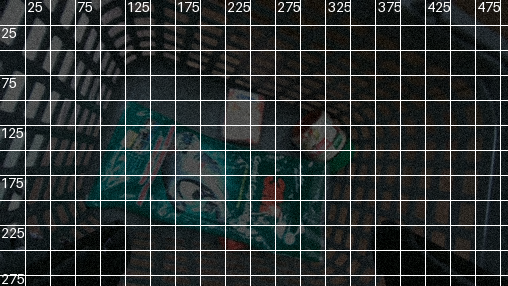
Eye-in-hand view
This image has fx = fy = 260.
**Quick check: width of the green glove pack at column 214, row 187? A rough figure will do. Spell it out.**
twelve centimetres

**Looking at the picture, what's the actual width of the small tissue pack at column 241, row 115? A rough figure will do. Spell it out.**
six centimetres

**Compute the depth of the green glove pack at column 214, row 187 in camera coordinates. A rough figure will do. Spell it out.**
thirty-three centimetres

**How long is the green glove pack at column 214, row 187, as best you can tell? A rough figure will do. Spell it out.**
twenty-nine centimetres

